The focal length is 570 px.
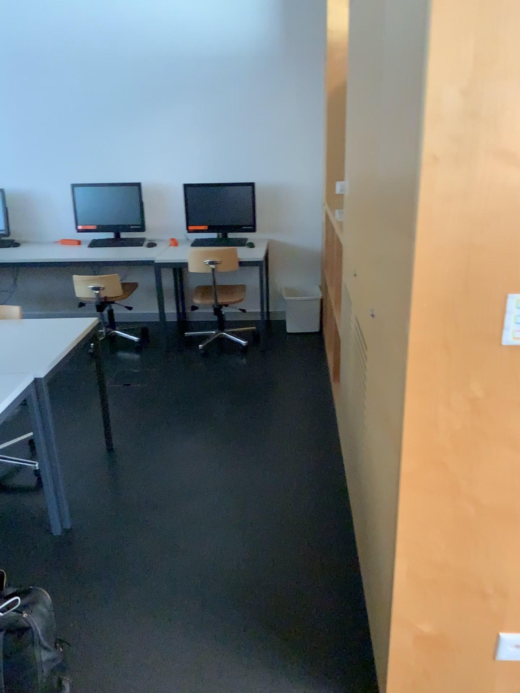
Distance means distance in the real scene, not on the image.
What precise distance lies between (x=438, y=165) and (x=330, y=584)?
158cm

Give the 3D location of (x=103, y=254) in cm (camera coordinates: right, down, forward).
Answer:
(-120, -70, 436)

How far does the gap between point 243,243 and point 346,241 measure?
2395 millimetres

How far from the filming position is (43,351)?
2.41 m

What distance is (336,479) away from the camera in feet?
8.96

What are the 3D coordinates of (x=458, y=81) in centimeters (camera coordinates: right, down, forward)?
(36, -49, 104)

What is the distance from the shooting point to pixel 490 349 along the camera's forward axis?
1219 millimetres

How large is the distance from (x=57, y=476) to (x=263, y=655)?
1183 millimetres

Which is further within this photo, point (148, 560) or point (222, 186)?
point (222, 186)

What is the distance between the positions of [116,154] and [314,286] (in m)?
1.98

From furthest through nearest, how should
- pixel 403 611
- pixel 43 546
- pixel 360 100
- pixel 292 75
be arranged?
pixel 292 75 → pixel 43 546 → pixel 360 100 → pixel 403 611

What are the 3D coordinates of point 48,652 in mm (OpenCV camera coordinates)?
(-580, 841, 1587)

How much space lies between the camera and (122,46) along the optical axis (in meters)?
4.48

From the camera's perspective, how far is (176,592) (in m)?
2.08

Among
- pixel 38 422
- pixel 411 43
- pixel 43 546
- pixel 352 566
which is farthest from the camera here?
pixel 38 422

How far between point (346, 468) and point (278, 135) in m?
3.15

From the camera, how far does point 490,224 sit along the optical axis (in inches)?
44.5

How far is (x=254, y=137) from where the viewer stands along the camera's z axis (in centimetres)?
463

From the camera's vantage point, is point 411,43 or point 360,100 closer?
point 411,43

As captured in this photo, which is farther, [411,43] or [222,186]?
[222,186]

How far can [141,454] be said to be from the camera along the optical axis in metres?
3.00

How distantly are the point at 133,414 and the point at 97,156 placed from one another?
8.01 ft

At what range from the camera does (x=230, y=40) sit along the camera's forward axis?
4.39m
